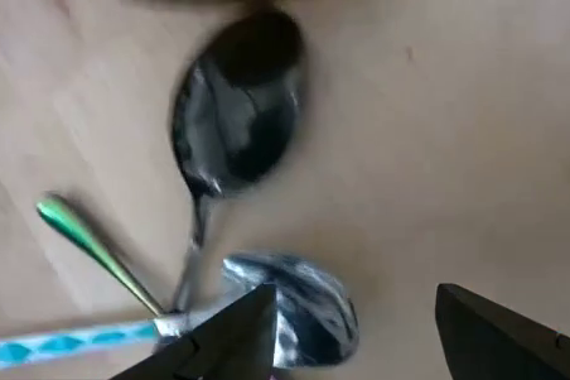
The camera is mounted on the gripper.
1. Would the gripper still be short of the spoon at <240, 94> after advancing 3 centimetres in the direction it points?
a. Yes
b. No
b
2. on the wrist cam picture how far up or down is the spoon at <240, 94> from where the fingers aim
a. 5.2 centimetres down
b. 5.2 centimetres up
b
3. The spoon at <240, 94> on the left side of the tool?
a. Yes
b. No
a
